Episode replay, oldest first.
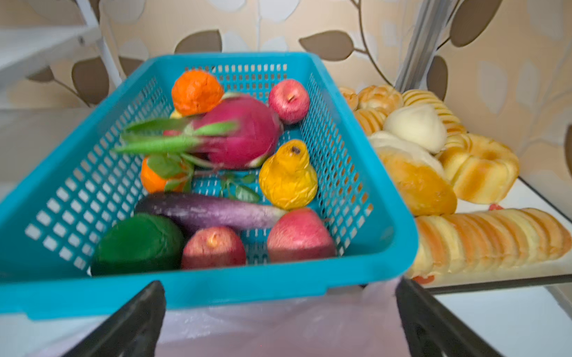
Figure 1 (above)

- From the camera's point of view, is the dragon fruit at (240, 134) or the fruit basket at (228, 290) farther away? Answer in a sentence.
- I think the dragon fruit.
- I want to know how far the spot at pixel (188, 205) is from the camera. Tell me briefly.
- About 23.8 cm from the camera.
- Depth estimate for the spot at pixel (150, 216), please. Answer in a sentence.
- It's roughly 20.6 cm from the lens.
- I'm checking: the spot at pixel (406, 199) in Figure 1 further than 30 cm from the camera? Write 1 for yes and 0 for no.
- 0
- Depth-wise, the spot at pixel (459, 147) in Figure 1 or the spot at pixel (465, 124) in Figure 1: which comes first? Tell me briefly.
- the spot at pixel (459, 147) in Figure 1
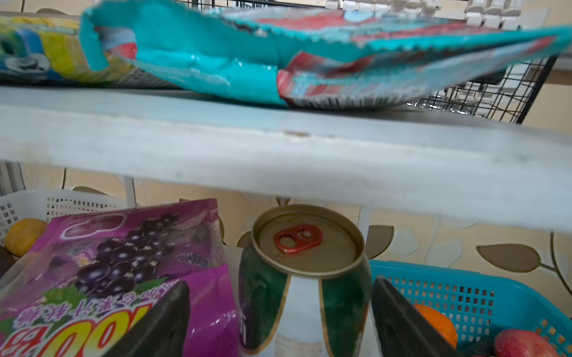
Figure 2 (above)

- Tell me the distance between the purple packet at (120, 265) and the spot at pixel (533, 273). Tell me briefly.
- Around 64.7 cm, point to point.
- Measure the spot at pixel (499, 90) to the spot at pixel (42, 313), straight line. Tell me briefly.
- Estimated: 36.0 cm.
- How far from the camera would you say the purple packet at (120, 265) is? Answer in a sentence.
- Its depth is about 15.4 cm.
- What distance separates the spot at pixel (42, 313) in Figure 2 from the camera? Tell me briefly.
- Estimated at 12.1 cm.
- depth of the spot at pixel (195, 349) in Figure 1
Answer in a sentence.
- The depth is 19.0 cm.
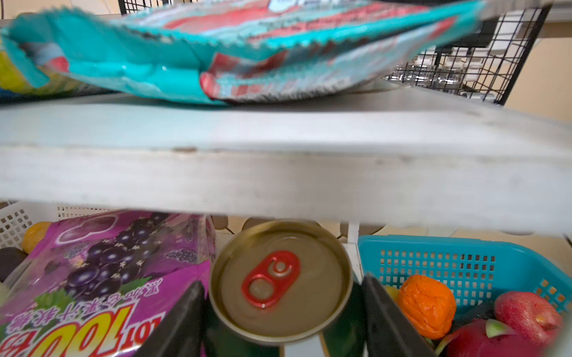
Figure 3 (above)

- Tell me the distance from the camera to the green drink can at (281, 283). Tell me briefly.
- About 8.6 cm from the camera.
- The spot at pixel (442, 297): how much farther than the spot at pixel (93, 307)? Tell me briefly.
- 15.2 cm, approximately.
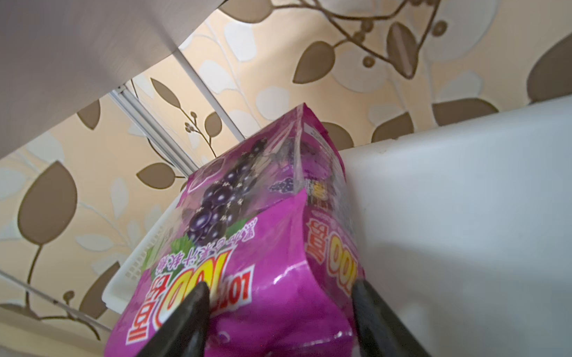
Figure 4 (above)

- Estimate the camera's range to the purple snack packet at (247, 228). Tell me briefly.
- About 11.2 cm from the camera.
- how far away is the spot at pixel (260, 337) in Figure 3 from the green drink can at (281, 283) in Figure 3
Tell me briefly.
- ~1.7 cm
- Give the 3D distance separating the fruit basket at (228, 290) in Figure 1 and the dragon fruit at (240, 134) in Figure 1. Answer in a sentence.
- I'd say 16.8 cm.
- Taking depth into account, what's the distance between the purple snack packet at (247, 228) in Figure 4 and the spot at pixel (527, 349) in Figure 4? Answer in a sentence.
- My estimate is 11.5 cm.
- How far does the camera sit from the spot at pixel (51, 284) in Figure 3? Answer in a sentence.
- I'd say 14.7 cm.
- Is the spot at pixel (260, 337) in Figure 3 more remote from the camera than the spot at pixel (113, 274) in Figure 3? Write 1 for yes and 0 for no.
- 0
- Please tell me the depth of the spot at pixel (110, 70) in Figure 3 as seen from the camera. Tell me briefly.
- About 6.1 cm from the camera.
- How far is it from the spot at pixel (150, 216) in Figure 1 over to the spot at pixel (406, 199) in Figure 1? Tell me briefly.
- Just about 25.1 cm.
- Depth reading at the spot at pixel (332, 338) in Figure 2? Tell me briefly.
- Roughly 8.7 cm.
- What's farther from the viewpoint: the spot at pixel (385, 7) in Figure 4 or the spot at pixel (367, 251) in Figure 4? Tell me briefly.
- Probably the spot at pixel (385, 7) in Figure 4.
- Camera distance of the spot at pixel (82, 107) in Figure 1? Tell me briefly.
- Roughly 48.1 cm from the viewpoint.
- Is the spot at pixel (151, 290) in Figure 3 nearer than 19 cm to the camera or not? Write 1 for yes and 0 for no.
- 1
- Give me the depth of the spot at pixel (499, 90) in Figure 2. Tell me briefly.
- About 21.3 cm from the camera.
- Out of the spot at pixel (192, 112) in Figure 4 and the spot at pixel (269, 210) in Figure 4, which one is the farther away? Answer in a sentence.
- That would be the spot at pixel (192, 112) in Figure 4.
